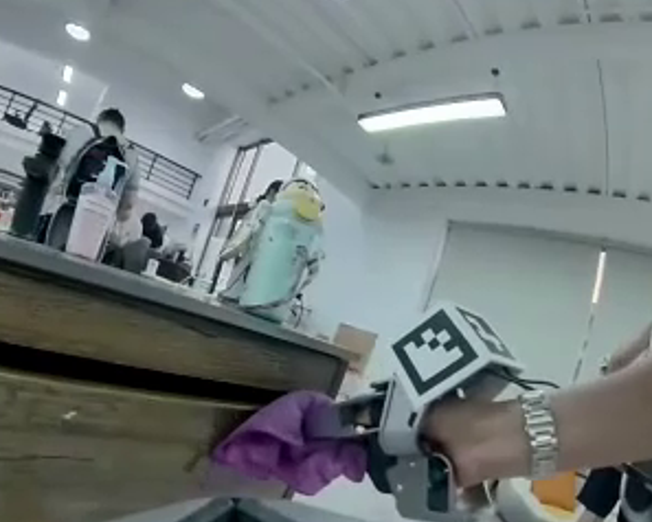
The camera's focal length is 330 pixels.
What is the distance between the camera and the cloth at x=284, y=435?
(A) 0.29 metres
(B) 0.53 metres
(A)

i need the depth for the spot at pixel x=216, y=88
(A) 3.03 metres
(B) 1.77 metres
(A)

What's the camera's distance to the spot at pixel x=462, y=479?
(A) 0.23 metres
(B) 0.11 metres
(A)

Which is nearer to us in this shot, the spot at pixel x=446, y=277 or the spot at pixel x=82, y=246?
(A) the spot at pixel x=82, y=246
(B) the spot at pixel x=446, y=277
(A)

I'm wondering how far the spot at pixel x=446, y=277 is from the spot at pixel x=429, y=268.
(A) 0.12 metres
(B) 0.22 metres
(C) 0.07 metres
(D) 0.41 metres
(B)

How far back from the spot at pixel x=464, y=167 is the spot at pixel x=367, y=227 along the optical axis?
(A) 1.99 metres
(B) 1.40 metres
(C) 2.85 metres
(D) 0.98 metres
(D)

distance camera the spot at pixel x=429, y=268
(A) 4.01 metres
(B) 2.23 metres
(C) 7.22 metres
(A)

